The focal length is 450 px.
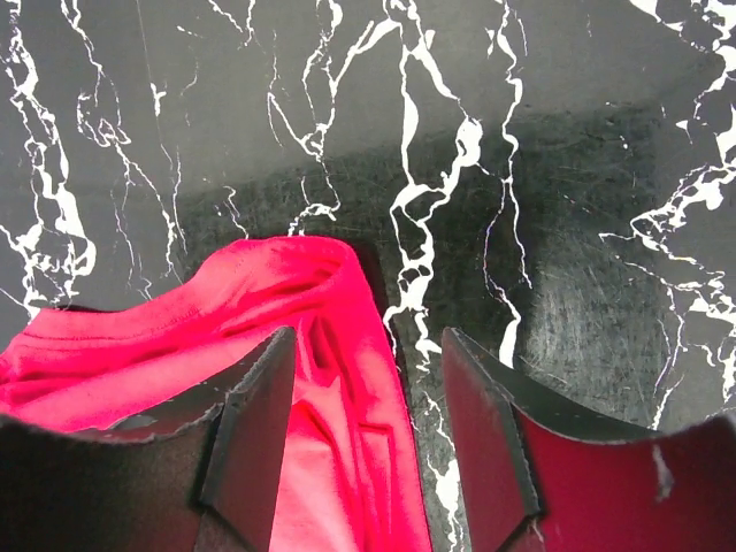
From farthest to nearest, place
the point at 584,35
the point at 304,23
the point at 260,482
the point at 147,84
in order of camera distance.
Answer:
1. the point at 147,84
2. the point at 304,23
3. the point at 584,35
4. the point at 260,482

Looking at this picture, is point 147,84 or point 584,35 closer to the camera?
point 584,35

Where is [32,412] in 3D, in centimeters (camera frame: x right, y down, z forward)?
(-18.2, 7.0, 23.9)

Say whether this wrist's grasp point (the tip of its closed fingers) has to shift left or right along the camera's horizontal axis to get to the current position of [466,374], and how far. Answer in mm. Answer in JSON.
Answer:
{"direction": "right", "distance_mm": 25}

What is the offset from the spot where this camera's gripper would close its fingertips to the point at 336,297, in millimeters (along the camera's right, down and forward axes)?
(-15, -12, 58)

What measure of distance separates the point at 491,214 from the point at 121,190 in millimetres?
193

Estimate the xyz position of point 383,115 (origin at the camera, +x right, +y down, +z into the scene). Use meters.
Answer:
(0.005, -0.076, 0.206)

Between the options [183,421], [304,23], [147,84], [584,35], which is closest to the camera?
[183,421]

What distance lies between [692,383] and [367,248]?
15.4 cm

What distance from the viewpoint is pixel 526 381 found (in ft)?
0.322

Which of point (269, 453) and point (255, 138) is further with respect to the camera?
point (255, 138)

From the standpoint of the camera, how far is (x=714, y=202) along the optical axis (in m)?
0.182

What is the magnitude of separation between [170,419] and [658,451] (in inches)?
2.82

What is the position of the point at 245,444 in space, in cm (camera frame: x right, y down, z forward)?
(-2.6, 3.3, 9.1)

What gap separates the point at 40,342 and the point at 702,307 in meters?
0.330

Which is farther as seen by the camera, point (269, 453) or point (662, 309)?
point (662, 309)

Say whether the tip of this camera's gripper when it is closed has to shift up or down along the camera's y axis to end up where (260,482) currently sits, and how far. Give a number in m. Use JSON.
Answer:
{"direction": "down", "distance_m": 0.027}

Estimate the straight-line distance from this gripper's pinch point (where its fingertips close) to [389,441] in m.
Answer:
0.084

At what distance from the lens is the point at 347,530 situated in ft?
0.652

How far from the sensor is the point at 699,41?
177mm

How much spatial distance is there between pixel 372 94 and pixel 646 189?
126mm

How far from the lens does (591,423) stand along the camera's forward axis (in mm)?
72

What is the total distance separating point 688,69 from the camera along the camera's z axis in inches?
7.03

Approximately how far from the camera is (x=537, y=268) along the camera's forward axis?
0.199 m

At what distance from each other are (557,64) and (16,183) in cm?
29.1

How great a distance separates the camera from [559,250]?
196mm

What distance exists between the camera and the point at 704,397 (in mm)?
190
